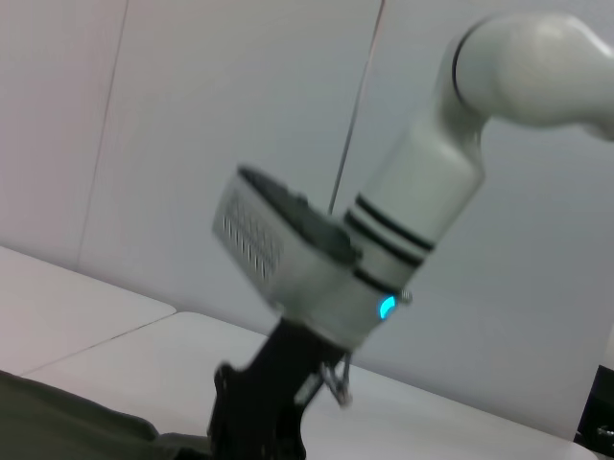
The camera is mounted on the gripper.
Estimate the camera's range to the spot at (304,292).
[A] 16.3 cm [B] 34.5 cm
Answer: B
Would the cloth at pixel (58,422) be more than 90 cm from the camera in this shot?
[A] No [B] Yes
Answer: A
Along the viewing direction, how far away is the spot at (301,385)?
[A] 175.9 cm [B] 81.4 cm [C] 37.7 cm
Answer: C
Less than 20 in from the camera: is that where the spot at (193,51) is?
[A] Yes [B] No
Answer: B
